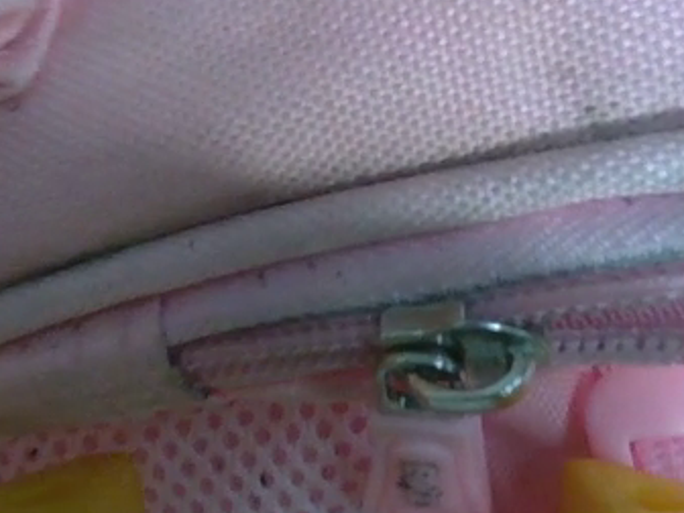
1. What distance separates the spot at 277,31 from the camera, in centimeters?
6.5
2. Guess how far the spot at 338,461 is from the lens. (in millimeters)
86
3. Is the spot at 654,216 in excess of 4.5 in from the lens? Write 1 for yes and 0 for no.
0
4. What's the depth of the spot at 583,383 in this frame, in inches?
3.4
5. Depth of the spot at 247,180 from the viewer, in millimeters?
68
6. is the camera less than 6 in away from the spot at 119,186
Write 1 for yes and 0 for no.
1
